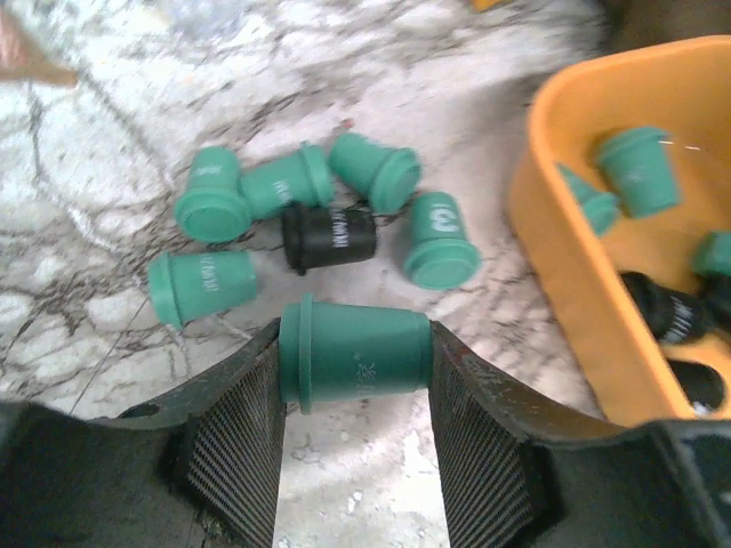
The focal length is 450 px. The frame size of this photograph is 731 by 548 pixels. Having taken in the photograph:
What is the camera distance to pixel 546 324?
0.23 meters

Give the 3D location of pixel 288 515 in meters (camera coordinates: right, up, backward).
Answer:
(-0.032, -0.101, -0.188)

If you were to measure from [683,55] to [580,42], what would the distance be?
0.10m

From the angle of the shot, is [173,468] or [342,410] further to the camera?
[342,410]

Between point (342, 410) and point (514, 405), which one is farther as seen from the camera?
point (342, 410)

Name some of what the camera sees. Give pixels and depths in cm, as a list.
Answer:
- teal capsule [355,373]: 12.6 cm
- basket [560,274]: 20.2 cm
- counter [103,127]: 25.6 cm

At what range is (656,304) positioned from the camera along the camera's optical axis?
0.19m

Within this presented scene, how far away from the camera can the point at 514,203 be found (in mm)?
229

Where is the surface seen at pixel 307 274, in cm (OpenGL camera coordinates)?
(-2.9, 0.1, -22.9)

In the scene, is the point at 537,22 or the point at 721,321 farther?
the point at 537,22

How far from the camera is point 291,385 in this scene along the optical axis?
0.12m

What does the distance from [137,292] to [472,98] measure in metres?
0.23

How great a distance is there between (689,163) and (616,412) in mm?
168

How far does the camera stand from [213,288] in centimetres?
19.3

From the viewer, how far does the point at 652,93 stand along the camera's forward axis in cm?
23.7

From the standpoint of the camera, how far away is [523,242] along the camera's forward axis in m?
0.23

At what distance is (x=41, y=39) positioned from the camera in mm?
277

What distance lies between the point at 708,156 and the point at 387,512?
26.9cm
